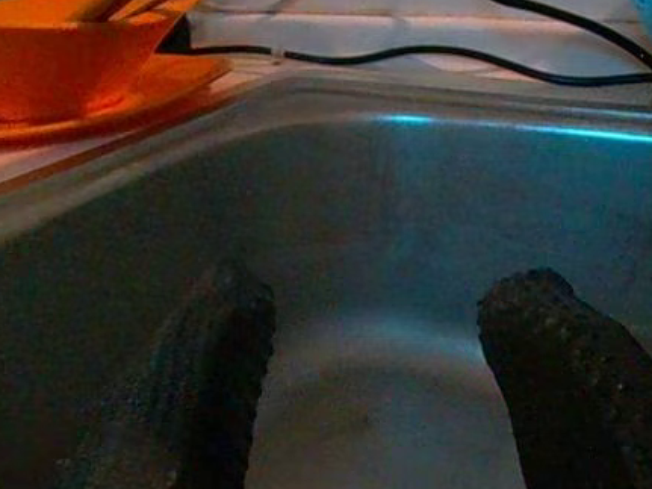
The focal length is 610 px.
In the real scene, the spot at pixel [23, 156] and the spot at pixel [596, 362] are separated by 315mm, point to point.
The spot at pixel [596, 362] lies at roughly 73mm from the camera.
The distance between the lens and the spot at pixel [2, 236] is 243mm.
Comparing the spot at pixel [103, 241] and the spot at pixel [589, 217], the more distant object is the spot at pixel [589, 217].
